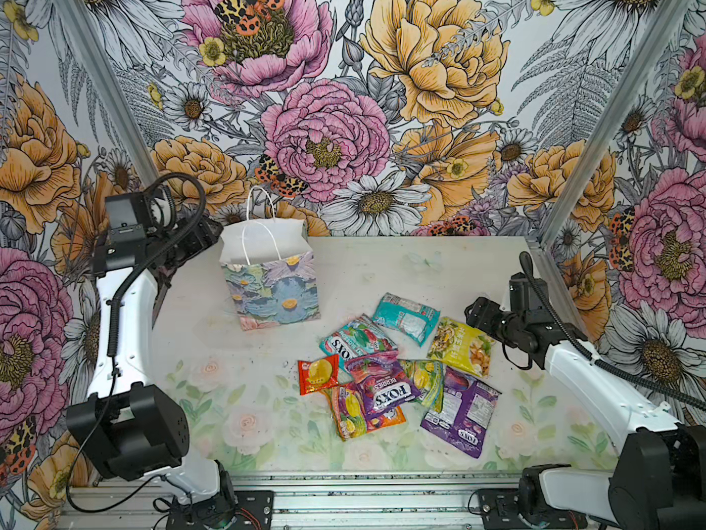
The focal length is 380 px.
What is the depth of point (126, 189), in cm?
98.7
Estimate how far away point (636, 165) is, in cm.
89.7
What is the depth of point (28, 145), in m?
0.679
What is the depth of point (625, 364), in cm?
93.1
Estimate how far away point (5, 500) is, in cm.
63.6
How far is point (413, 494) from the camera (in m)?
0.791
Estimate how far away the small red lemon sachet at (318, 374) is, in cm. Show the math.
True size ≈ 10.3 cm
Endpoints: (297, 378), (340, 371)
Size in pixels = √((340 - 297)² + (378 - 371)²) = 44 px
Depth = focal length × true size / size in pixels = 380 × 10.3 / 44 = 89.0 cm
